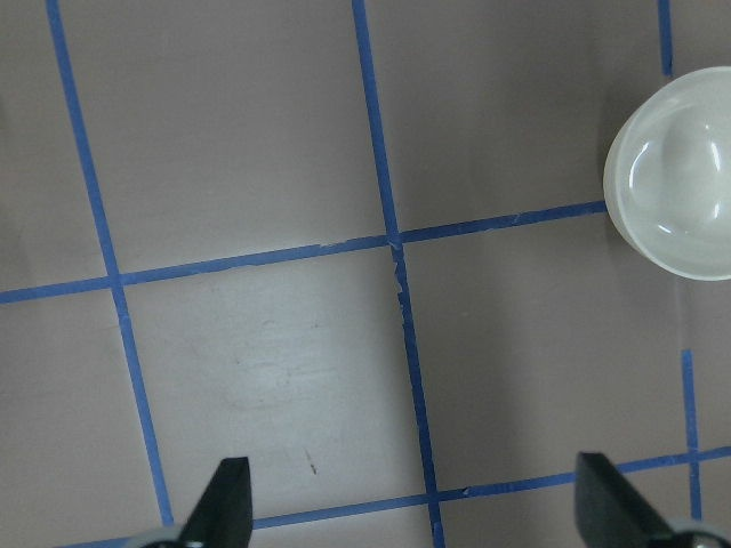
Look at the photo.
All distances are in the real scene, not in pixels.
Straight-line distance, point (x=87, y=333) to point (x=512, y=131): 39.7 centimeters.
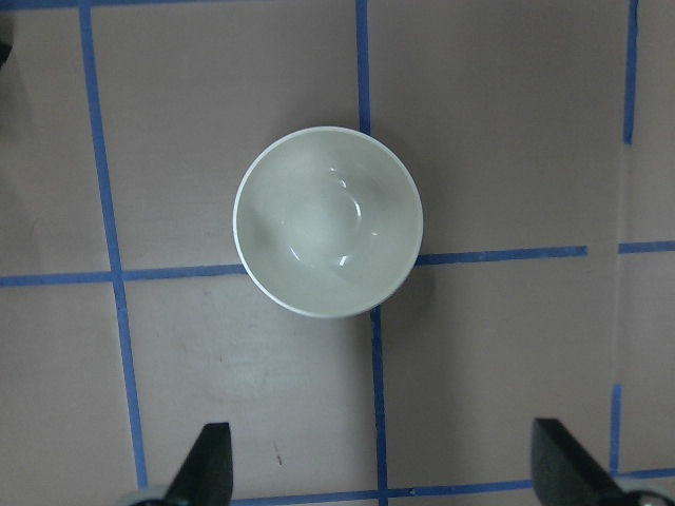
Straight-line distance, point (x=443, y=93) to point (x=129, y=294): 34.4 centimeters.
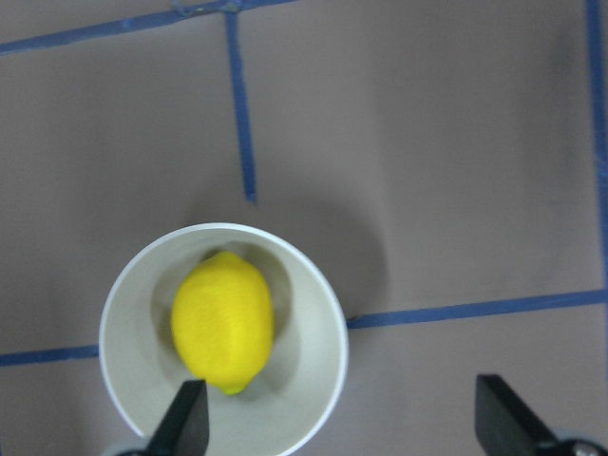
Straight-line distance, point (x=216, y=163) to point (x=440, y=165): 16.0 centimeters.
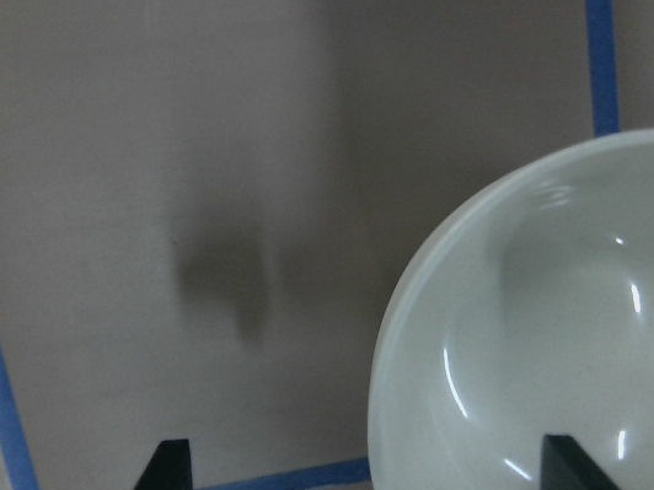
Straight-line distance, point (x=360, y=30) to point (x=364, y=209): 6.2 centimeters.
